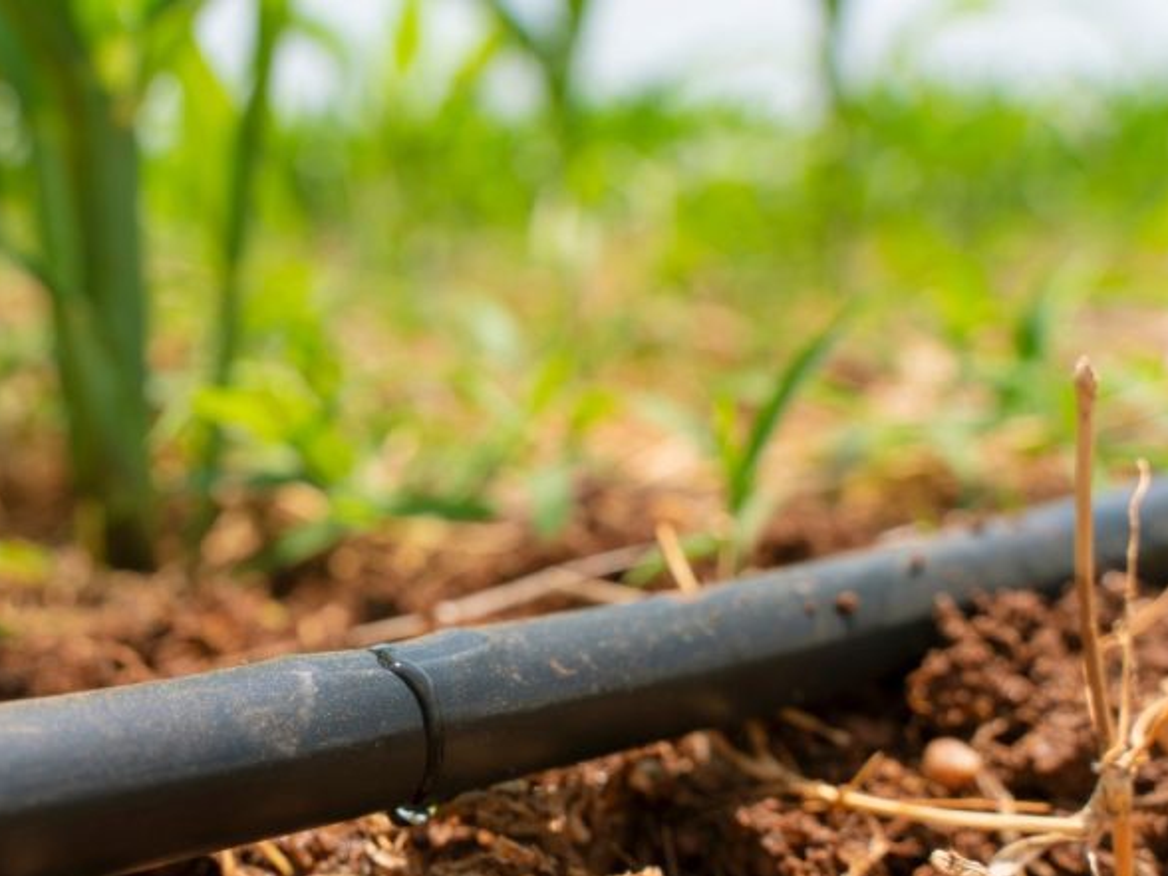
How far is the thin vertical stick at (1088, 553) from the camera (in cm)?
22.8
